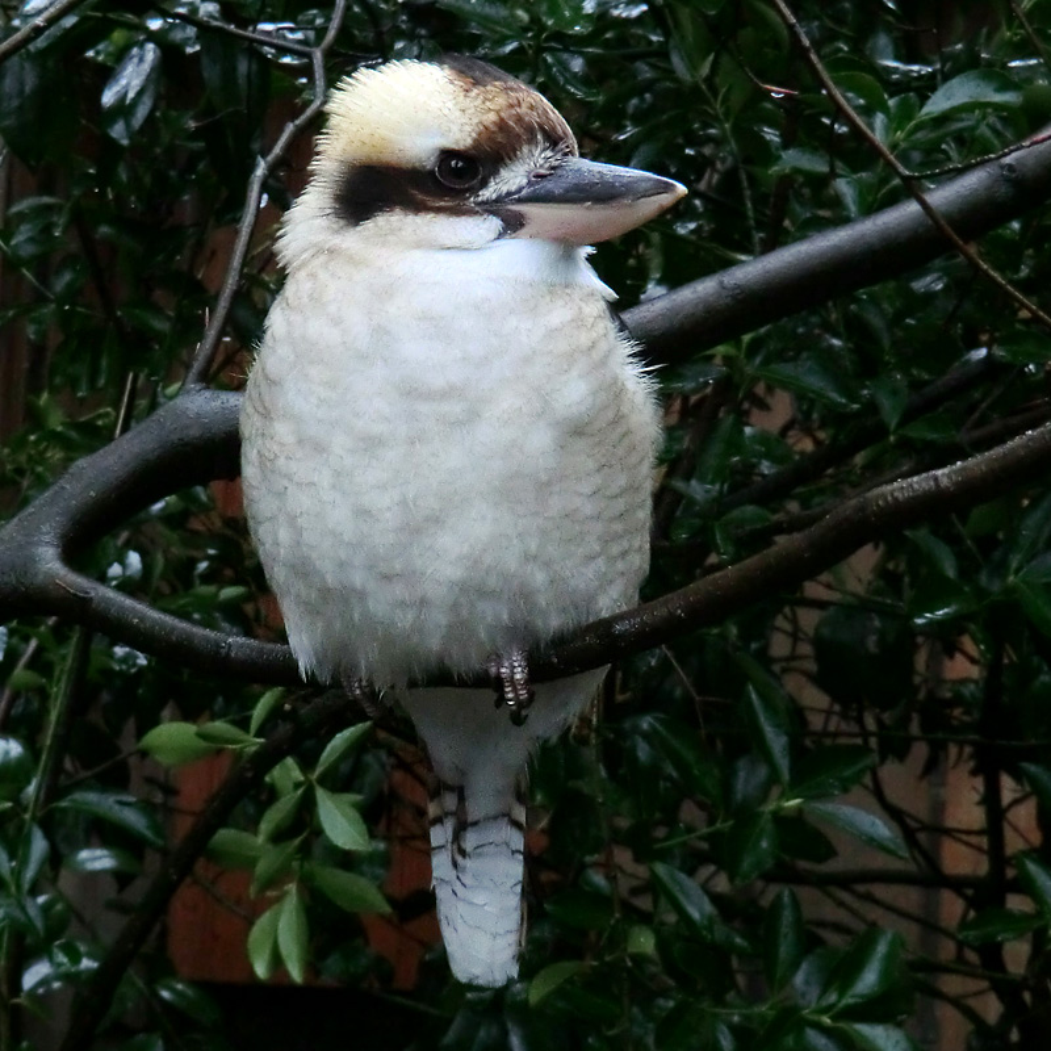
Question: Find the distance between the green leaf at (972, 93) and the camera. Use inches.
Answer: 42.2 in.

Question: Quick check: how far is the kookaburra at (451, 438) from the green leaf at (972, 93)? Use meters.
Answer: 0.288 m.

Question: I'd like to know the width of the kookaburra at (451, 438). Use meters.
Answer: 0.166 m.

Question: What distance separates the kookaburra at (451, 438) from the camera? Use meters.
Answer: 0.975 m.

